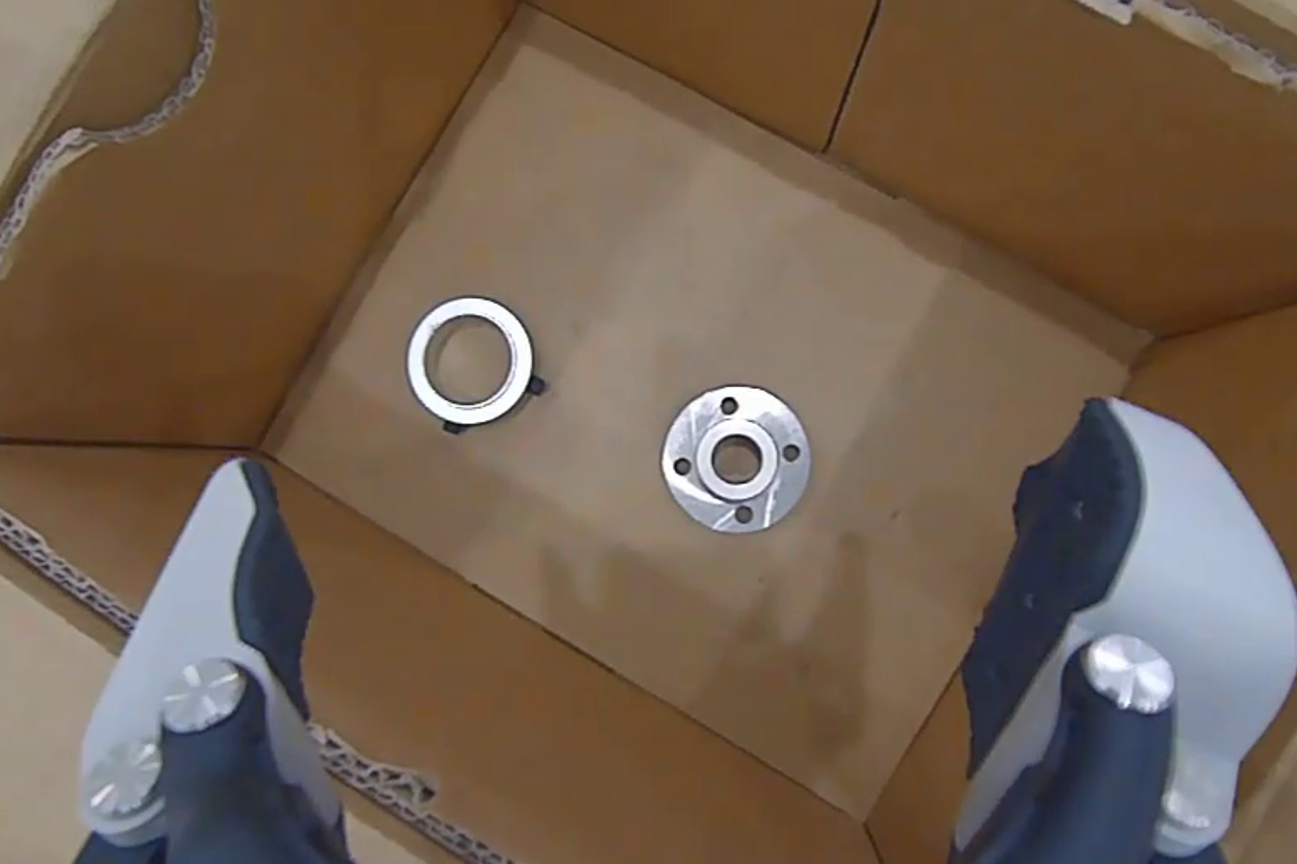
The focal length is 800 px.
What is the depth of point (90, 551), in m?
0.182
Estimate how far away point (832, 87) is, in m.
0.266
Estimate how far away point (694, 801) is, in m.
0.242
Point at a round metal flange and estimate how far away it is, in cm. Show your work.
Pixel: (736, 462)
Edges: (703, 392), (771, 528)
Size in the image = √((771 - 703)² + (528 - 392)²) = 152 px
Physical size ≈ 5.9 cm
Depth = focal length · physical size / size in the image = 800 · 5.9 / 152 = 31.1 cm
